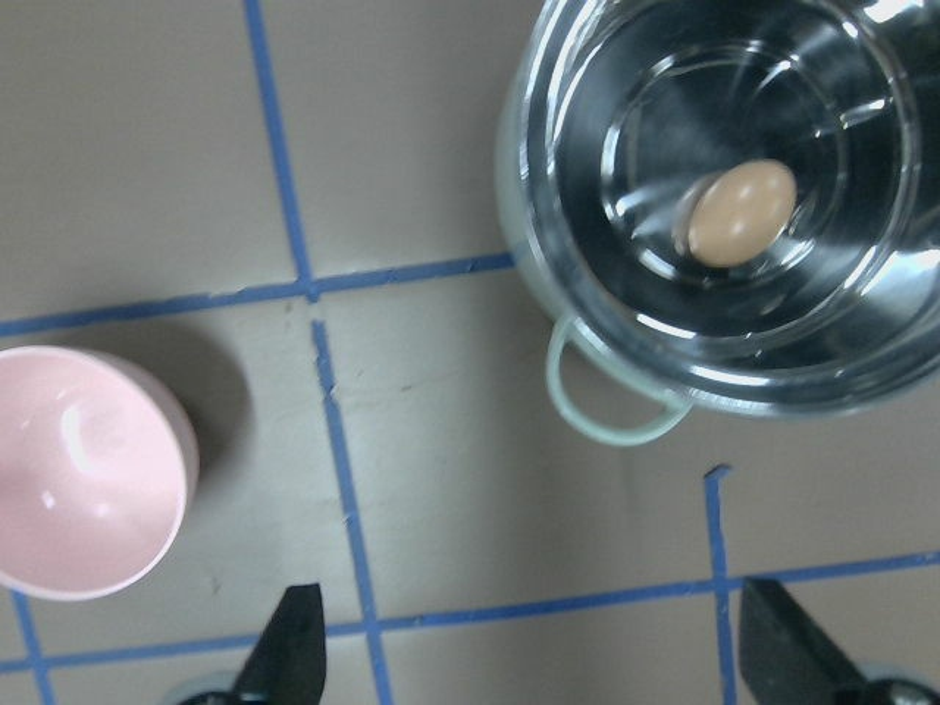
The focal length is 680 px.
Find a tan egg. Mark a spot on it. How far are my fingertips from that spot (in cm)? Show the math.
Where the fingertips would meet: at (526, 599), depth: about 16.0 cm
Tan egg: at (742, 212), depth: about 34.9 cm
Forward = object depth - fingertip depth = 34.9 - 16.0 = 18.9 cm
Right of the fingertips: about 12.5 cm
Down from the fingertips: about -13.1 cm
Total distance = sqrt(forward^2 + right^2 + down^2) = sqrt(18.9^2 + 12.5^2 + (-13.1)^2) = 26.2 cm
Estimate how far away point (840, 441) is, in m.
0.441
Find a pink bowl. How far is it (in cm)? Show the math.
Pixel: (99, 458)
Opposite edges: (99, 353), (99, 595)
Size in pixels = 595 - 353 = 242 px
Actual size: about 14.3 cm
Distance = focal length * actual size / size in pixels = 680 * 14.3 / 242 = 40.2 cm
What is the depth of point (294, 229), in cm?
42.2
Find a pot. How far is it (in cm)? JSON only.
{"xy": [641, 99], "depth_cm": 36.6}
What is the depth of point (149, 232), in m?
0.423
